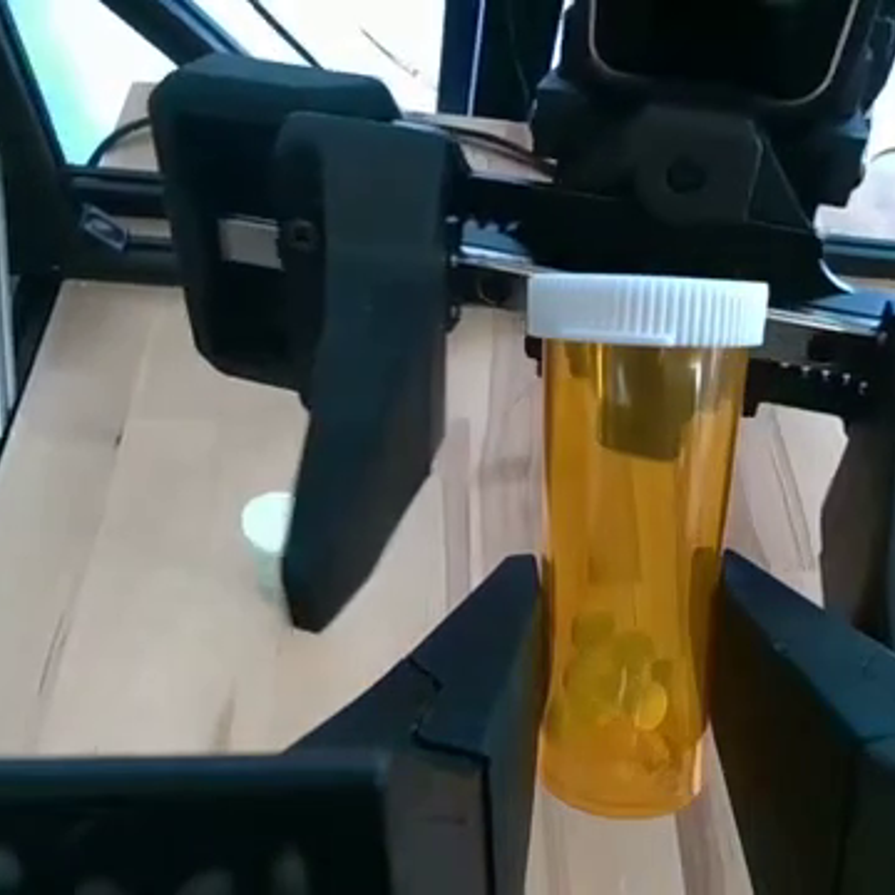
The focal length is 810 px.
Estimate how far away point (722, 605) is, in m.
0.09
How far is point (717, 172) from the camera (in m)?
0.14
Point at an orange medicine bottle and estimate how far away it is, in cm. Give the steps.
Location: (637, 573)
Endpoints: (615, 819), (648, 280)
Span in the image = √((648 − 615)² + (819 − 280)²) = 540 px
True span ≈ 6.3 cm
Depth = focal length × true span / span in the image = 810 × 6.3 / 540 = 9.4 cm
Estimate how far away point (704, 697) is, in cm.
9.5
